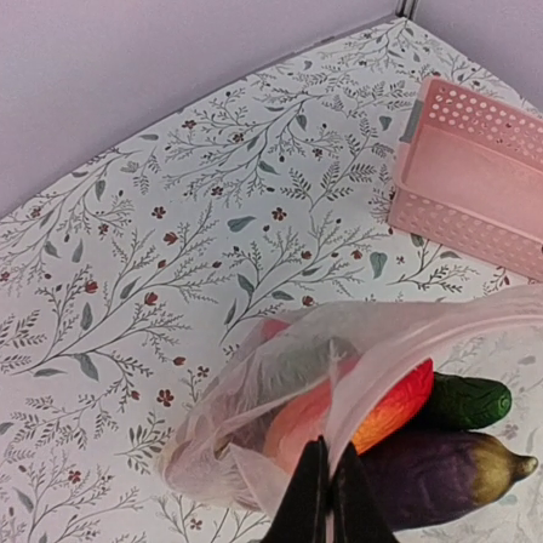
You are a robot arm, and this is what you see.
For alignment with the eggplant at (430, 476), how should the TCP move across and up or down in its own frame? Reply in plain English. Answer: The alignment correction needed for the eggplant at (430, 476) in the gripper's own frame is 52 mm right and 100 mm down.
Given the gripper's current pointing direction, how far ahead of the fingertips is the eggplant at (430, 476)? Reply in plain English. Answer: Along the gripper's pointing direction, the eggplant at (430, 476) lies ahead of the fingertips by 55 mm.
